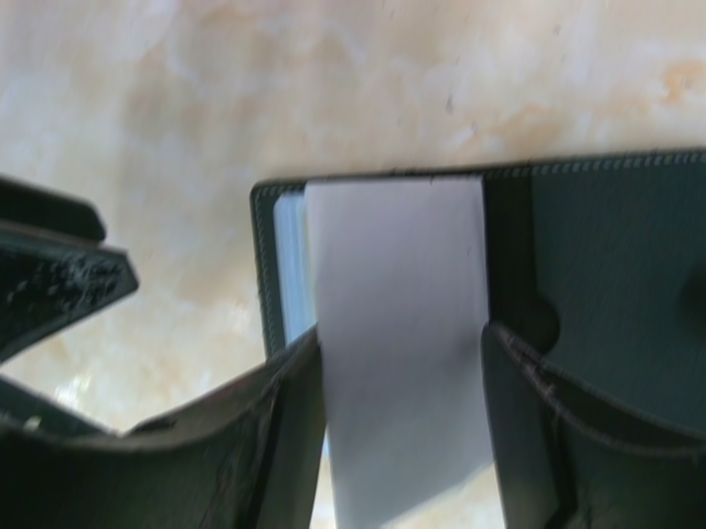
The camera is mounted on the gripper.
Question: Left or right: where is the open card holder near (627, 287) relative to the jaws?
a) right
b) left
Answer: a

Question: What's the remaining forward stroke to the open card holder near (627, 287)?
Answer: 1.0 cm

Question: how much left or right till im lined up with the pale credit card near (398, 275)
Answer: left: 0.2 cm

